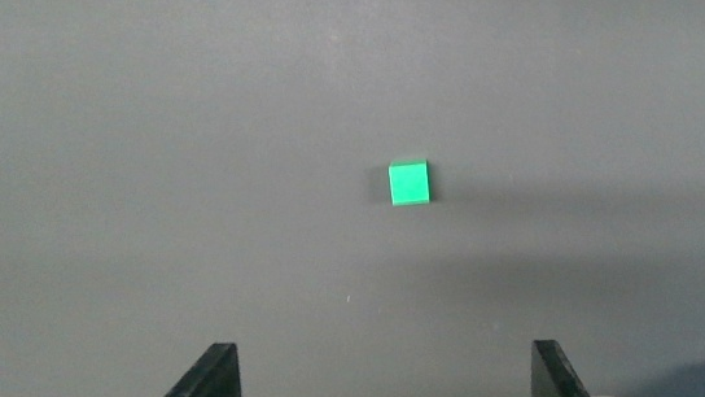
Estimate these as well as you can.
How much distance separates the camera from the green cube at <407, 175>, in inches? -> About 19.3 in from the camera.
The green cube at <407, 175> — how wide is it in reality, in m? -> Maybe 0.037 m.
